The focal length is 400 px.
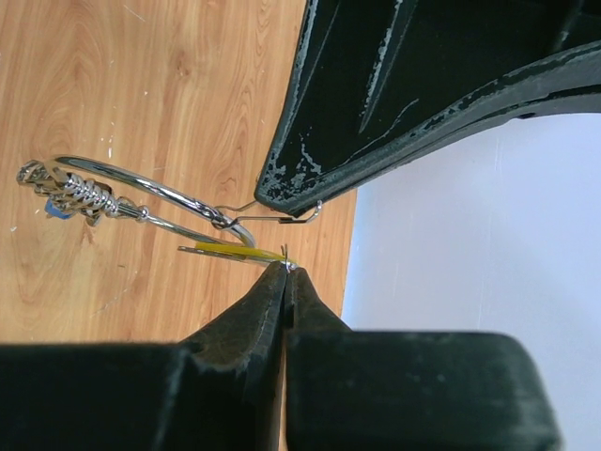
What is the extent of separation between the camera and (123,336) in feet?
1.276

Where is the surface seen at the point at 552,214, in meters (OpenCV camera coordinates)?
(0.386, -0.016, 0.609)

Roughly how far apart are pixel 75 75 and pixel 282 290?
0.316m

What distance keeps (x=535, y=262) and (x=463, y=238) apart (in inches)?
4.45

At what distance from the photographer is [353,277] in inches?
30.51

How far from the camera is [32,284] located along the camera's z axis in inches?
12.55

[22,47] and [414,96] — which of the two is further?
[22,47]

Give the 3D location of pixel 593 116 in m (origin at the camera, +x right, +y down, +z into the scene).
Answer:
(0.440, -0.164, 0.594)

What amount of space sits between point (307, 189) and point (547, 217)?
24.46 inches

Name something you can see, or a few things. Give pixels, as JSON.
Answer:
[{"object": "pale yellow tag", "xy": [228, 249]}, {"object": "keyring", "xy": [144, 193]}]

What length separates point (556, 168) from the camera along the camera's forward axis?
24.11 inches

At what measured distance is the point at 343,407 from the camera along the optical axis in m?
0.031

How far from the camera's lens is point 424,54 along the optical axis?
0.347 ft

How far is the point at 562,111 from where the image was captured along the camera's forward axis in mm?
114

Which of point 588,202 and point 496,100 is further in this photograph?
point 588,202

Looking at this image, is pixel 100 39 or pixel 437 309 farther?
pixel 437 309

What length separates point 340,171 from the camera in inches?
4.53

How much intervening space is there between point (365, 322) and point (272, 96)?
441 mm
